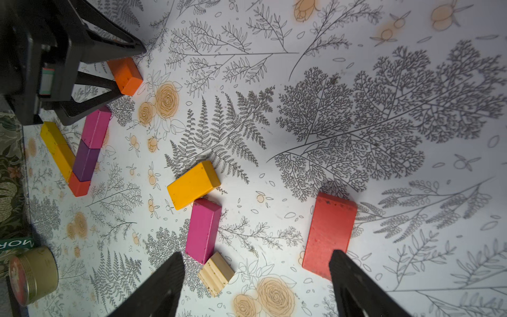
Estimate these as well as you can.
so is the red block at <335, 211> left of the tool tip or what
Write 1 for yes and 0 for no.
0
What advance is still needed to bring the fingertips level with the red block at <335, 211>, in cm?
Approx. 4.4cm
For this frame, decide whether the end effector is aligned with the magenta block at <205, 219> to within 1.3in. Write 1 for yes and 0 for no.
0
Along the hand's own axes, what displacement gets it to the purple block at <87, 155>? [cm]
26.1cm left, 2.9cm down, 18.2cm forward
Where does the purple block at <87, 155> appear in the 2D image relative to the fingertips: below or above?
Above
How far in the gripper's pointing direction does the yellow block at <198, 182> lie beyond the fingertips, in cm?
Approx. 9.5cm
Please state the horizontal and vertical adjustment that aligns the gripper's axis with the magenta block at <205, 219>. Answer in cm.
5.5cm left, 4.9cm down
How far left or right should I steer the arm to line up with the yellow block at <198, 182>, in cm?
6.2cm left
